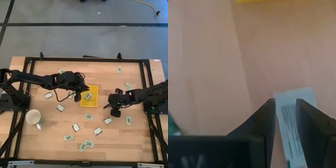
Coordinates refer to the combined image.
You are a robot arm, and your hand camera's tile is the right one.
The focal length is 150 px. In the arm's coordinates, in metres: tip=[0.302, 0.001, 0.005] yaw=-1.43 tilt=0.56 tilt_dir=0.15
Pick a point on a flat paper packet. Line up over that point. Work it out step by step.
Flat paper packet: at (291, 122)
Going straight down, the gripper lands at: (284, 109)
Offset right in the image ≈ 0.006 m
Offset up in the image ≈ -0.010 m
Image right, in the arm's axes = (cos(yaw), sin(yaw)) = (cos(-1.43), sin(-1.43)) = (0.140, -0.990)
Image up, in the arm's axes = (-sin(yaw), cos(yaw)) = (0.990, 0.140)
Move = offset right × image right + offset up × image up = 0.006 × (0.140, -0.990) + (-0.010) × (0.990, 0.140) = (-0.009, -0.007) m
Goal = tip + move = (0.302, 0.001) + (-0.009, -0.007) = (0.293, -0.006) m
Distance to move = √((-0.009)² + (-0.007)²) = 0.011 m
Lined up to begin with (within 0.02 m)? 0.011 < 0.02, so yes
